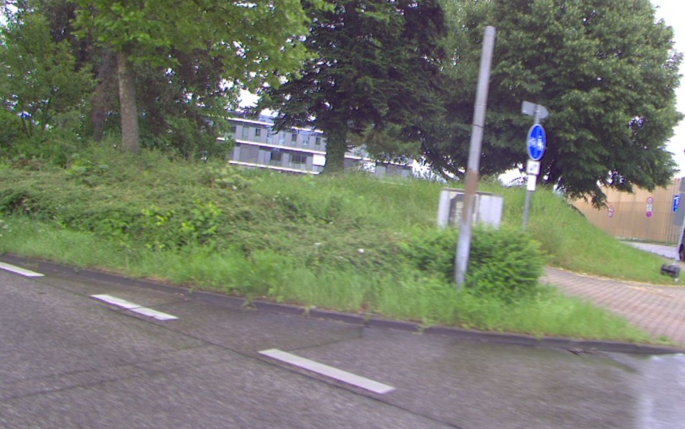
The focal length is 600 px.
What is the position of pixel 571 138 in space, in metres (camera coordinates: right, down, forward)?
(9.72, -3.07, 24.38)

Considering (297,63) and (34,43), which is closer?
(297,63)

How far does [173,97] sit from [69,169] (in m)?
19.7

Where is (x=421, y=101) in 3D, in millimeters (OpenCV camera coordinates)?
(3554, -4821, 26401)

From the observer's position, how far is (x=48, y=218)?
35.0 ft

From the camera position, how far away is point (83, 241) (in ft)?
31.8

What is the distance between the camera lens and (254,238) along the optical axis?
944cm

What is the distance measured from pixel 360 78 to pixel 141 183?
13.6 metres

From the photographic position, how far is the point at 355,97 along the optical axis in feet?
80.1

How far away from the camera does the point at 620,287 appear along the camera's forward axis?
13.0 meters

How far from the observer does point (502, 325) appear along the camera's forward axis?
8.08 meters

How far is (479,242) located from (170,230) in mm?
4771

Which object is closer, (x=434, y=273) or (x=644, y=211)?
(x=434, y=273)

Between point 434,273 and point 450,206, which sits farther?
point 450,206

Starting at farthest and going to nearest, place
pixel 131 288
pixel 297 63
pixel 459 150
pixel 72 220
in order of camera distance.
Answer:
pixel 459 150
pixel 297 63
pixel 72 220
pixel 131 288

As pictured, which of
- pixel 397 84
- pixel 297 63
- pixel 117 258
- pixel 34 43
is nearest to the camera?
pixel 117 258

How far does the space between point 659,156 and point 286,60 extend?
70.4 ft

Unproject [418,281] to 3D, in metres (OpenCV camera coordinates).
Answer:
(1.10, 0.93, 8.55)

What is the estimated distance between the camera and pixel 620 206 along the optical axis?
6686 centimetres

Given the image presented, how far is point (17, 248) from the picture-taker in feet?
32.7

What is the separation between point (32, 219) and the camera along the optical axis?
10.9 m

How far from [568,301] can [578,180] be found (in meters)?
20.9

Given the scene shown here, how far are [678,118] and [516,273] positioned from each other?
24867 millimetres
